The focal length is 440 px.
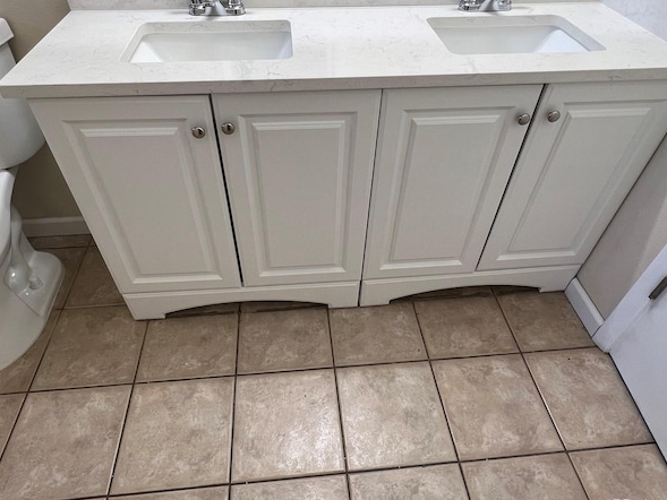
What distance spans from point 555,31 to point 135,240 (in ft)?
4.41

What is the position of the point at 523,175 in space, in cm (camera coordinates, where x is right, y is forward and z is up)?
(51, 118, 20)

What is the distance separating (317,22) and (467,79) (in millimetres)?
477

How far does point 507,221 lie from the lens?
1292 millimetres

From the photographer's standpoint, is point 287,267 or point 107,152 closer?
point 107,152

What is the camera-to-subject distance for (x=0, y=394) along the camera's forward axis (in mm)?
1249

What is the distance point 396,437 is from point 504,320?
57 cm

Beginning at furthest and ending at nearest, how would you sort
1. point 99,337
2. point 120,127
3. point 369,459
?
point 99,337
point 369,459
point 120,127

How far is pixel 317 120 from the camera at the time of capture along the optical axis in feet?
3.28

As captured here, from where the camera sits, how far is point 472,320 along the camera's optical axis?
1.50 metres

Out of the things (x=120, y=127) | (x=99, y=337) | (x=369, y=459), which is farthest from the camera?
(x=99, y=337)

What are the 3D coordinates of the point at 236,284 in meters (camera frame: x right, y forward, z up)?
(-0.30, 1.36, -0.11)

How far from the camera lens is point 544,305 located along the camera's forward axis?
1.55 meters

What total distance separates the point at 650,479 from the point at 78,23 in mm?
1904

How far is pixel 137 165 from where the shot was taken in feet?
3.38

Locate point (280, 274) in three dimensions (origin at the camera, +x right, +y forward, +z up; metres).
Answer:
(-0.16, 1.35, -0.07)

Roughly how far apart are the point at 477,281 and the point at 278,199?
749 millimetres

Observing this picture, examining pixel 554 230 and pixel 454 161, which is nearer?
pixel 454 161

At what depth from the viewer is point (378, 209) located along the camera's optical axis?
3.95 feet

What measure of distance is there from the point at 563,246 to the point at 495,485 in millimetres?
742

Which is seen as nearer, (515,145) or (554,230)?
(515,145)

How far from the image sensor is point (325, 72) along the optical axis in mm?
931

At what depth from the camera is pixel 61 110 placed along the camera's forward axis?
0.92 m
